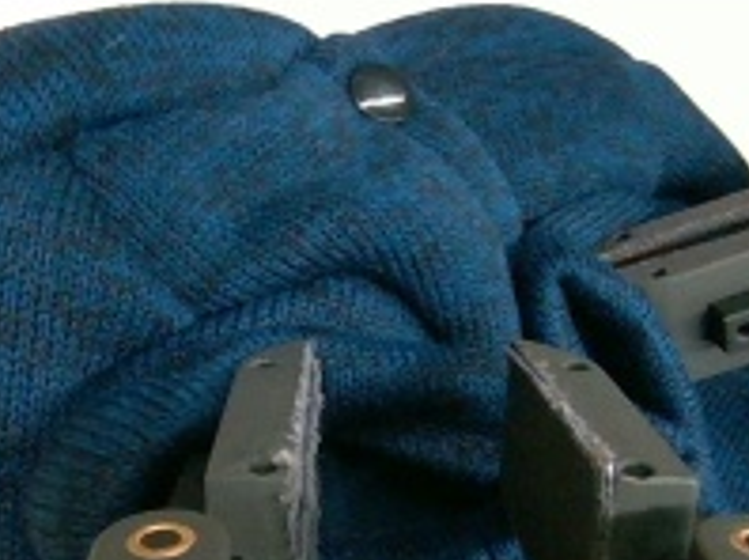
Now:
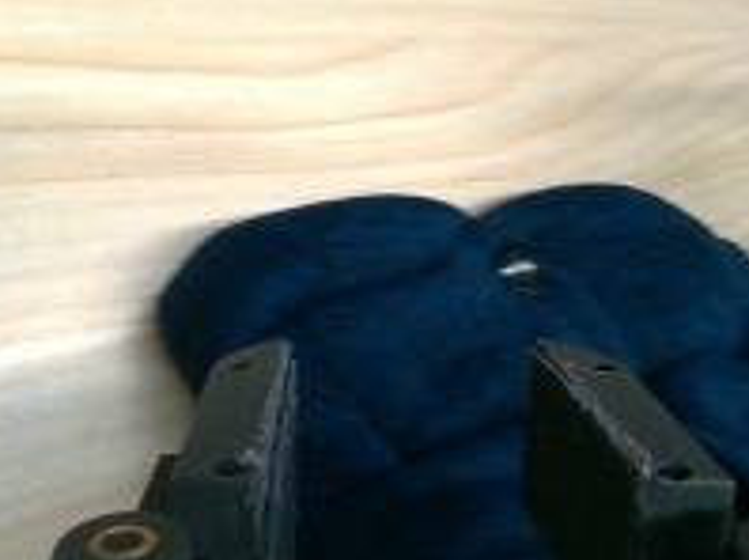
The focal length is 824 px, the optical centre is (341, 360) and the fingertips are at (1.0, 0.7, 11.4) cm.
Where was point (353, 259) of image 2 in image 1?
[136, 70]
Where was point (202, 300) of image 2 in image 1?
out of view
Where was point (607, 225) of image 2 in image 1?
[495, 47]
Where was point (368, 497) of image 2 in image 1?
[134, 363]
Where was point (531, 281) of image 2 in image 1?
[393, 111]
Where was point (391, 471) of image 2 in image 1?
[173, 332]
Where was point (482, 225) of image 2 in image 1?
[331, 43]
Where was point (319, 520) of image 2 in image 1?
[72, 391]
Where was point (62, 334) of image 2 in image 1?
out of view
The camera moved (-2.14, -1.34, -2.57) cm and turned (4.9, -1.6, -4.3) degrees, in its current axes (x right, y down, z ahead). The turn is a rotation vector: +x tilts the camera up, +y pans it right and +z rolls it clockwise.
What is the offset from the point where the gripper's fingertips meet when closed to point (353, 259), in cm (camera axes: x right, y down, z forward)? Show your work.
Match in image 1: (136, 70)
Lens distortion: small
Corrected for the turn = (136, 70) rotated by (-4.9, 1.6, 4.3) degrees = (184, 135)
Shift in x = 184 - 353 = -169 px
Pixels from centre = 184 - 341 = -157 px
Depth = (focal length × move right - pixels from centre × move ahead) / shift = (824 × (-2.14) - (-157) × (-2.57)) / (-169) = (-1763.36 - 403.49) / (-169) = -2166.85 / (-169) = 12.8 cm
Right of the camera = (x - centre x) × depth / focal length = (353 - 341) × 12.8 / 824 = 0.2 cm
Down from the camera = (y - centre y) × depth / focal length = (259 - 360) × 12.8 / 824 = -1.6 cm
From the fingertips = (right, down, depth) - fingertips = (0.2, -1.6, 12.8) - (1.0, 0.7, 11.4) = (-0.8, -2.3, 1.4) cm
Between the fingers? no
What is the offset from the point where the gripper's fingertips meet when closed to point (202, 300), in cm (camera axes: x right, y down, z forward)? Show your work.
Match in image 1: out of view, so can't triangulate
Estimated depth ≈ 12.9 cm
Right of the camera = (x - centre x) × depth / focal length = (202 - 341) × 12.9 / 824 = -2.2 cm
Down from the camera = (y - centre y) × depth / focal length = (300 - 360) × 12.9 / 824 = -0.9 cm
From the fingertips = (right, down, depth) - fingertips = (-2.2, -0.9, 12.9) - (1.0, 0.7, 11.4) = (-3.2, -1.6, 1.5) cm
Between the fingers? no
